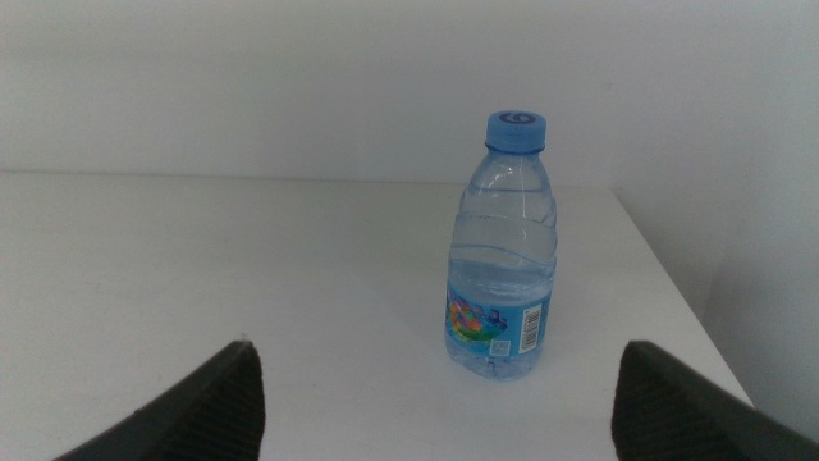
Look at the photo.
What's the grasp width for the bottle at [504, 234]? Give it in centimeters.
Just about 6.0 centimeters.
